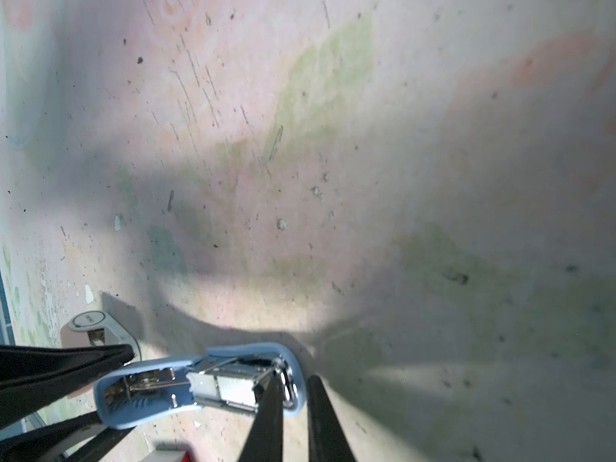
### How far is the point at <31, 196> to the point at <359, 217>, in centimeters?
40.2

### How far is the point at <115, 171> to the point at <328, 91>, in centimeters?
16.2

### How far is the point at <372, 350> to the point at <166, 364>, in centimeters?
9.2

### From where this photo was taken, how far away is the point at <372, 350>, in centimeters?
8.9

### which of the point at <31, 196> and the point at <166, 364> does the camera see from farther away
point at <31, 196>

